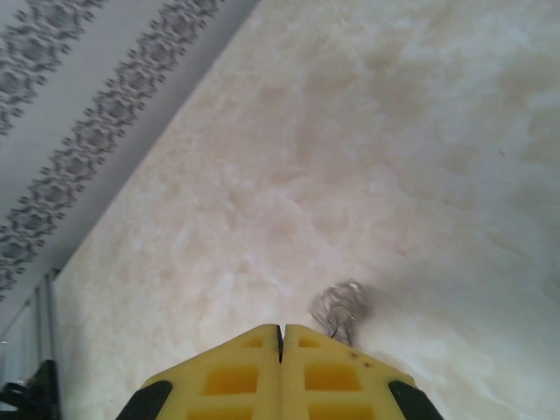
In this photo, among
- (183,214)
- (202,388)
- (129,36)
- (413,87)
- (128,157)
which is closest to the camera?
(202,388)

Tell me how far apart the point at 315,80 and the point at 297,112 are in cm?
4.3

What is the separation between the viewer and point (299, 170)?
1.079 ft

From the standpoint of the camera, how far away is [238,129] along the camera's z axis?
436 mm

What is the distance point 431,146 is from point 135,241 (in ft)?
1.276

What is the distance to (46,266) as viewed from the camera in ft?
2.010

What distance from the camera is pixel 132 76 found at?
0.573 meters

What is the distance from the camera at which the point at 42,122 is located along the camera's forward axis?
1.736ft

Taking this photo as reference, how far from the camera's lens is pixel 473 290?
193mm

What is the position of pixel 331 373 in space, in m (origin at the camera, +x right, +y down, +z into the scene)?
(0.011, 0.033, 0.071)

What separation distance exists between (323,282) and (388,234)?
5.9cm

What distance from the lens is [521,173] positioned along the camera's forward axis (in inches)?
8.10

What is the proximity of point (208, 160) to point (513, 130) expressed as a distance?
332mm

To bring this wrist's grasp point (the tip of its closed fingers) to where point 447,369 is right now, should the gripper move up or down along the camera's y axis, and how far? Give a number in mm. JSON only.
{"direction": "down", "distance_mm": 49}

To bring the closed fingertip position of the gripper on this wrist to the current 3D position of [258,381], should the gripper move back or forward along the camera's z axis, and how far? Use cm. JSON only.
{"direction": "back", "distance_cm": 2.8}

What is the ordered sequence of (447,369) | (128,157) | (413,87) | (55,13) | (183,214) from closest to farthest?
(447,369), (413,87), (183,214), (55,13), (128,157)

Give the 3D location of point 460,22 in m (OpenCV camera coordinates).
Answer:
(0.153, -0.162, 0.289)

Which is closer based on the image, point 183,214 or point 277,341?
point 277,341

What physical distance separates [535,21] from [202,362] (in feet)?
1.033

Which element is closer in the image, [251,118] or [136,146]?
[251,118]

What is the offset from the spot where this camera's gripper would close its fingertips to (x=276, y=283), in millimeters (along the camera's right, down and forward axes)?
(-4, 22, 191)

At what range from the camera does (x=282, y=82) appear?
0.422 metres

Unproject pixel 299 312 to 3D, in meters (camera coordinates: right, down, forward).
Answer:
(0.015, 0.074, 0.257)

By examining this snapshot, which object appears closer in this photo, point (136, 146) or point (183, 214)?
point (183, 214)

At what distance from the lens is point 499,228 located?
7.85 inches

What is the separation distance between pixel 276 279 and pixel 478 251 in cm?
15.0

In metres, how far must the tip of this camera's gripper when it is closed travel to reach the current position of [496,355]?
0.141
